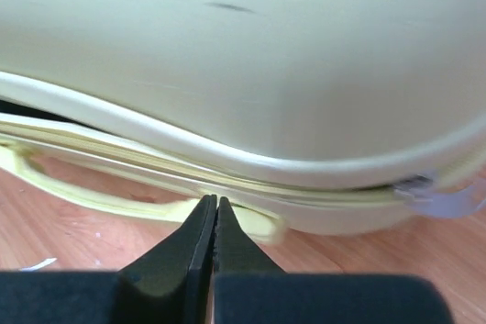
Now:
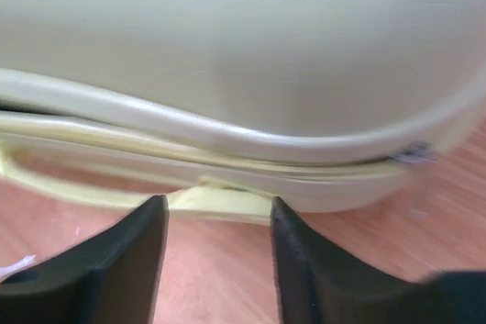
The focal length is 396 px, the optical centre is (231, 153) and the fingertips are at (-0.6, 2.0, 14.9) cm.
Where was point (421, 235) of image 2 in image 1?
[457, 265]
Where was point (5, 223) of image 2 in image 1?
[31, 223]
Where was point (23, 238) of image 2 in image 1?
[46, 239]
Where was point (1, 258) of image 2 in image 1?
[25, 257]
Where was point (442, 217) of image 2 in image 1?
[483, 248]
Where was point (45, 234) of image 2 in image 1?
[66, 237]
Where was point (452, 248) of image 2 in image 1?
out of view
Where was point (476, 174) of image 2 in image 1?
out of view
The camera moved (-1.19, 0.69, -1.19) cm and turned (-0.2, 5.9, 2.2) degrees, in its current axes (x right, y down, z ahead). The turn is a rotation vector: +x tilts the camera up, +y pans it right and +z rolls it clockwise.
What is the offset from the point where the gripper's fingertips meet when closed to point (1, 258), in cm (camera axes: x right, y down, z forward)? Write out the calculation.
Match in image 1: (25, 257)
Lens distortion: small
Corrected for the turn = (25, 257) rotated by (0.2, -5.9, -2.2) degrees = (-25, 271)
Shift in x = -25 - 1 = -26 px
Pixels from centre = -25 - 231 = -256 px
Depth = (focal length * move right - pixels from centre * move ahead) / shift = (396 * (-1.19) - (-256) * (-1.19)) / (-26) = (-471.24 - 304.64) / (-26) = -775.88 / (-26) = 29.8 cm
Right of the camera: about -17.5 cm
Down from the camera: about 8.0 cm
From the fingertips = (right, down, depth) - fingertips = (-17.5, 8.0, 29.8) - (-0.6, 2.0, 14.9) = (-16.9, 6.0, 14.9) cm
Between the fingers? no
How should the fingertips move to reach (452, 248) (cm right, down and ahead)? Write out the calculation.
Match in image 1: out of view, so can't triangulate
Estimated depth: about 24.0 cm
Right of the camera: about 13.6 cm
Down from the camera: about 5.8 cm
From the fingertips = (right, down, depth) - fingertips = (13.6, 5.8, 24.0) - (-0.6, 2.0, 14.9) = (14.2, 3.8, 9.1) cm
Between the fingers? no
